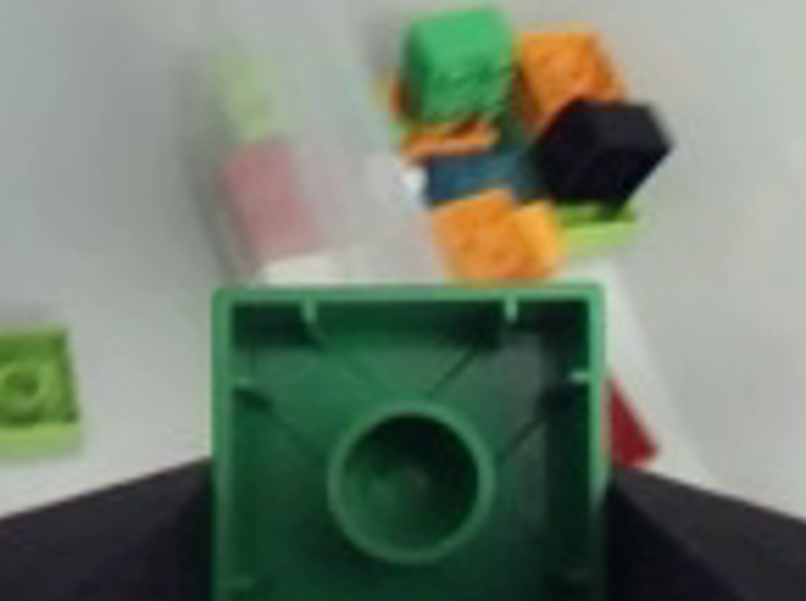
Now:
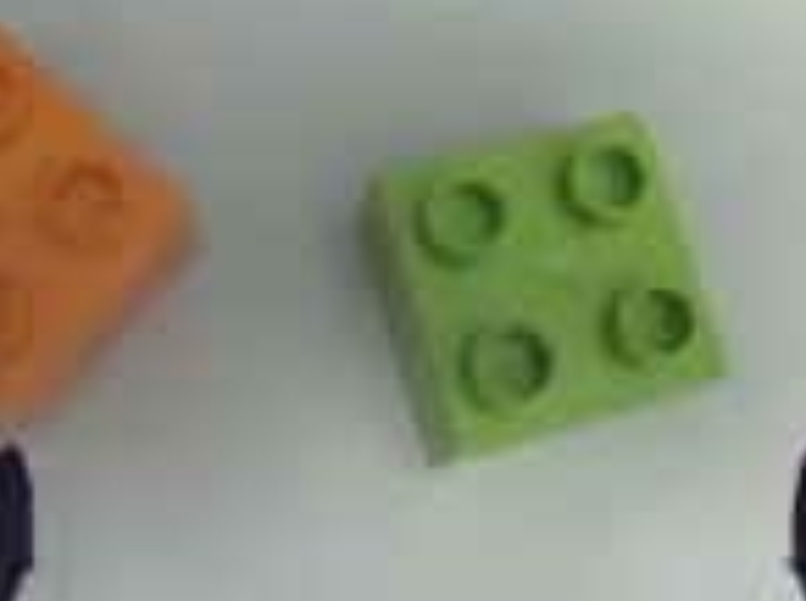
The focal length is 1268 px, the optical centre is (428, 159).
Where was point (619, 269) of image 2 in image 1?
out of view
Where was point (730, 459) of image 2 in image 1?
out of view
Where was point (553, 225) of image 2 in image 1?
out of view
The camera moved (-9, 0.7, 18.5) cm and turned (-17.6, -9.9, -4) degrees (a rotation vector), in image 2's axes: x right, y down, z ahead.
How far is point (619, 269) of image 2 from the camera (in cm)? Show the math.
Match in image 1: out of view, so can't triangulate
Estimated depth ≈ 13.4 cm
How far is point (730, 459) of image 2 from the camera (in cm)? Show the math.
Match in image 1: out of view, so can't triangulate
Estimated depth ≈ 14.9 cm
